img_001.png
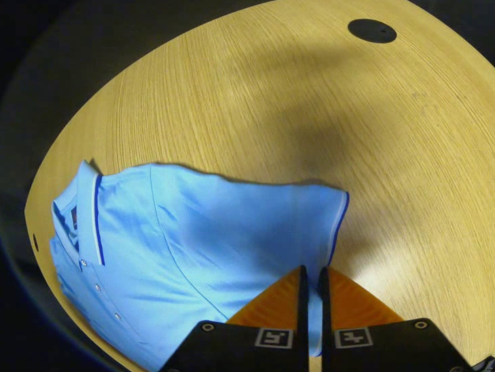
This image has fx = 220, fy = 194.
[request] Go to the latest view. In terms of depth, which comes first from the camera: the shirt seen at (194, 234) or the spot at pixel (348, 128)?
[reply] The spot at pixel (348, 128)
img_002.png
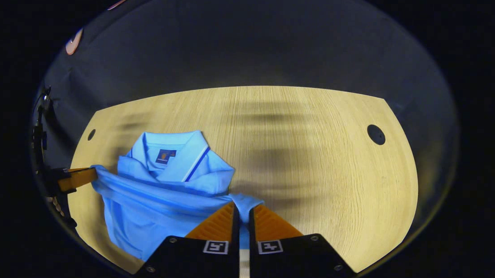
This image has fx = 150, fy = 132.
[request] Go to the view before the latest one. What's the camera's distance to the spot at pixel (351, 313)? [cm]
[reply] 7.7 cm
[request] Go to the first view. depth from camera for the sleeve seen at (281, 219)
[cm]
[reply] 14.1 cm
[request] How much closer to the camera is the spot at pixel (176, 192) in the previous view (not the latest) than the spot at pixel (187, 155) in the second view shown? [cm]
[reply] 4.6 cm
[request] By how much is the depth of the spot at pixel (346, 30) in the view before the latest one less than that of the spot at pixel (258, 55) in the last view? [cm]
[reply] 8.6 cm
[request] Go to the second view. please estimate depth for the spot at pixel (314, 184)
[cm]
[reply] 18.3 cm
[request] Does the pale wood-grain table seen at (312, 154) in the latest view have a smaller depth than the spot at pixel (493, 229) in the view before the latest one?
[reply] No
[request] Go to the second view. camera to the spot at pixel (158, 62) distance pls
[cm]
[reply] 23.3 cm
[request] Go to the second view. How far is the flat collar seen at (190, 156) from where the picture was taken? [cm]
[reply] 21.3 cm
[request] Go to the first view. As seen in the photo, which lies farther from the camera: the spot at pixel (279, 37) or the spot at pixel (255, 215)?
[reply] The spot at pixel (279, 37)
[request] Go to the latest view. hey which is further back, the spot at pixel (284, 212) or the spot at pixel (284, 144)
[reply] The spot at pixel (284, 144)
